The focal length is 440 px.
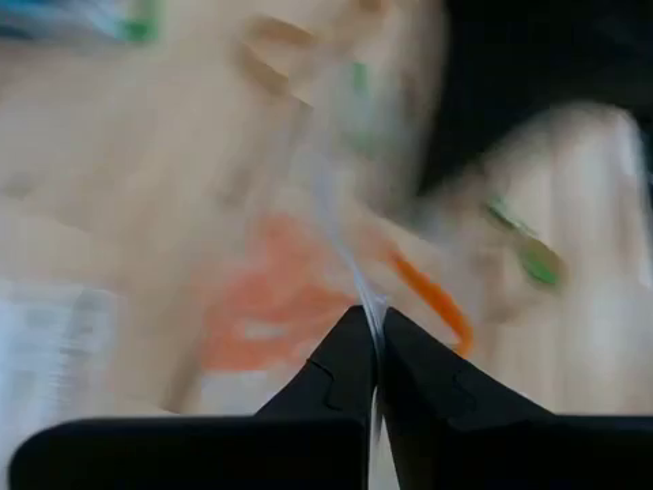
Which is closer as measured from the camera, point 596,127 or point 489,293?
point 489,293

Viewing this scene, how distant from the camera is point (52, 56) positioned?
8.62 inches

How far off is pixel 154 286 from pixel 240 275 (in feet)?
0.133

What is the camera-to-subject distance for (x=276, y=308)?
22.3 centimetres

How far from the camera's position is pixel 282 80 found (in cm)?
28.4

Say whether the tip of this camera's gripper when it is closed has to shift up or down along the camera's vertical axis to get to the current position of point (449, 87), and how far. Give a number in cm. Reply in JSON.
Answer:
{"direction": "up", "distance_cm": 6.4}

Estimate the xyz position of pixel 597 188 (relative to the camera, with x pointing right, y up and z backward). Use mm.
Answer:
(268, 56, -426)

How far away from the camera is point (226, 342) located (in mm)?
205

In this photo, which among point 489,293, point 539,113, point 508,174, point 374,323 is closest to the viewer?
point 374,323

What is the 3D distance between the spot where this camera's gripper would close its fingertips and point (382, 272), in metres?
0.155

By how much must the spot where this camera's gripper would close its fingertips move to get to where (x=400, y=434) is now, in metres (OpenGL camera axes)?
(0.001, -0.013, 0.032)

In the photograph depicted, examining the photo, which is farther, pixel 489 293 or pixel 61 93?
pixel 489 293

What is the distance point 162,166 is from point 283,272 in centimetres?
8.1

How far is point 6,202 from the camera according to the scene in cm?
18.5

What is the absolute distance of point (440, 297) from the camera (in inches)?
10.88

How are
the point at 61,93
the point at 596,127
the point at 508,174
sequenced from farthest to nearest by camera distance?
the point at 596,127
the point at 508,174
the point at 61,93

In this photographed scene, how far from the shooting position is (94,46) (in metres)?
0.231

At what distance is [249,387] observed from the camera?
0.202 metres

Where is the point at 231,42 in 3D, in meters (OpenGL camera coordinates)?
(-0.059, 0.126, -0.276)

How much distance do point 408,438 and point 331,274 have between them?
175mm

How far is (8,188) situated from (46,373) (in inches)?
3.16

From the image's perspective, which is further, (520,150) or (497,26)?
(520,150)

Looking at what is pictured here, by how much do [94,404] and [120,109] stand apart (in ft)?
0.465

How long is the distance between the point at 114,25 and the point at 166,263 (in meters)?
0.128

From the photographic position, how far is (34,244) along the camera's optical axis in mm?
184

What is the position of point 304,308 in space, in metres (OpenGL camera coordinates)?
(-0.012, -0.033, -0.230)

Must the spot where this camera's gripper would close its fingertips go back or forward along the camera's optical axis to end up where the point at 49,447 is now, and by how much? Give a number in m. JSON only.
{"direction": "back", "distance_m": 0.074}
